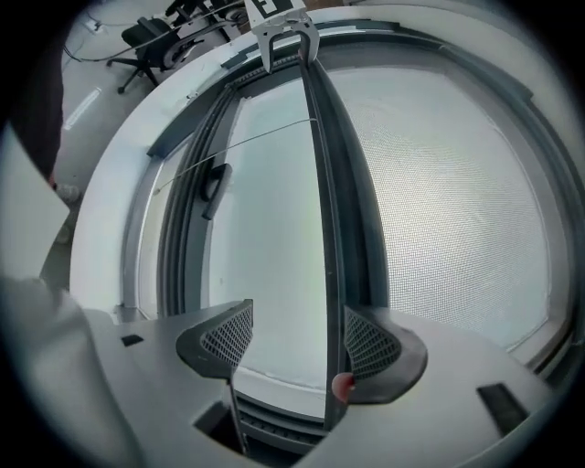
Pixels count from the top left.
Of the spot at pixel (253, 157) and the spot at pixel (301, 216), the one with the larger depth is the spot at pixel (253, 157).
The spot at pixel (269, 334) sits 0.178m from the camera.
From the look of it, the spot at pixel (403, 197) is 0.155m from the camera.
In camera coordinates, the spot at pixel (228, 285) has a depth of 0.218m.
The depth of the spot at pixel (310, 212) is 0.195m.
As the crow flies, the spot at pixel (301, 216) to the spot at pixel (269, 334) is 0.183m.
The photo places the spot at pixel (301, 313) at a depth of 0.171m.
